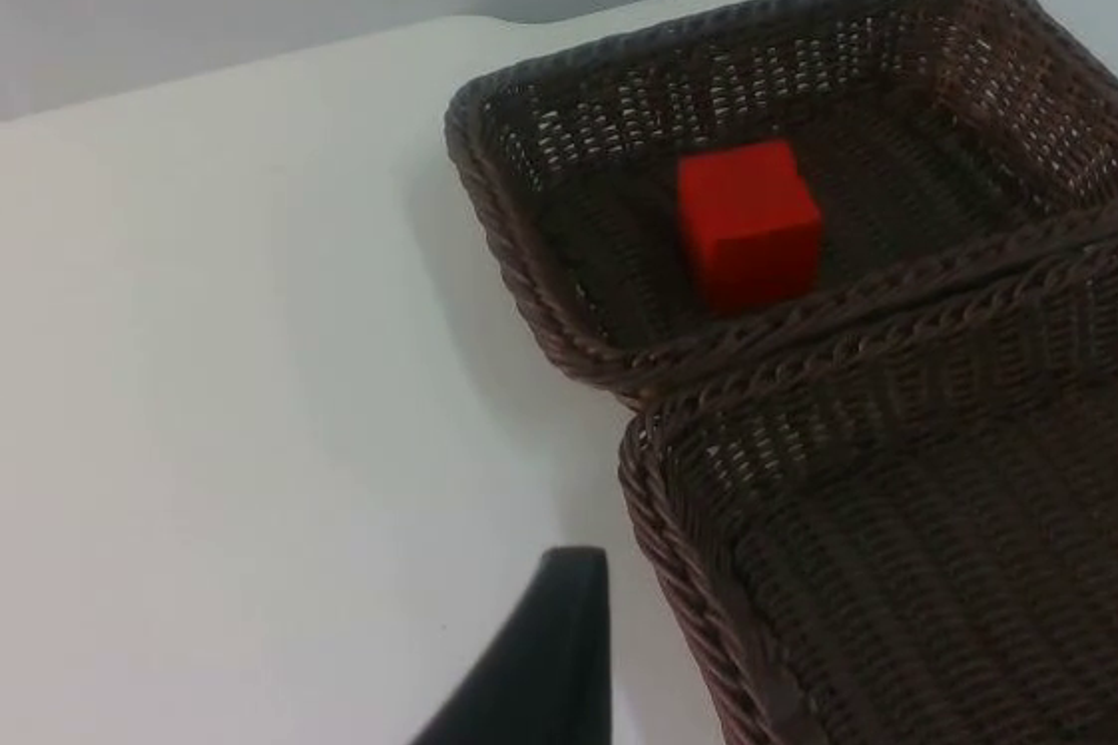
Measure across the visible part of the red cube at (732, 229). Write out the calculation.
True size: about 5.9 cm
Opposite edges: (683, 242), (817, 209)
Size in pixels = sqrt((817 - 683)^2 + (242 - 209)^2) = 138 px
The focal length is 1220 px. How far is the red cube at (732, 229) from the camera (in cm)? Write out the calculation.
Depth = focal length * true size / size in pixels = 1220 * 5.9 / 138 = 52.2 cm
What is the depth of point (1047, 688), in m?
0.437
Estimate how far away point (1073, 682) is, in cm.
43.9
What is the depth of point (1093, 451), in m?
0.500
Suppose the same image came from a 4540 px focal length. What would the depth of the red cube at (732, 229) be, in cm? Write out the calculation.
Depth = focal length * true size / size in pixels = 4540 * 5.9 / 138 = 194.1 cm
